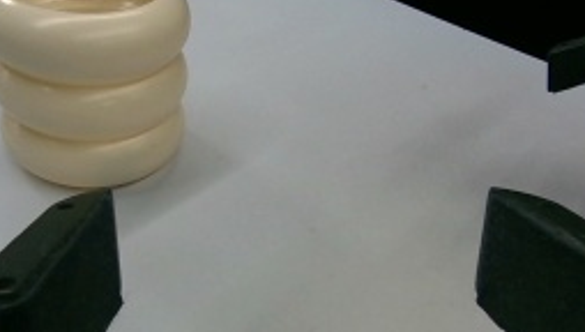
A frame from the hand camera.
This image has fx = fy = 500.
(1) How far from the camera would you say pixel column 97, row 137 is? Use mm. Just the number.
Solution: 244
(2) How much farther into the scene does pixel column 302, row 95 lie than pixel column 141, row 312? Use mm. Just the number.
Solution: 174
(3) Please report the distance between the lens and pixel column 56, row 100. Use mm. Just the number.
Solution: 230
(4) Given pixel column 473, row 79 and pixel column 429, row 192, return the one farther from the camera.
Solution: pixel column 473, row 79
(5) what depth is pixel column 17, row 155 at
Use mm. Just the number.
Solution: 263
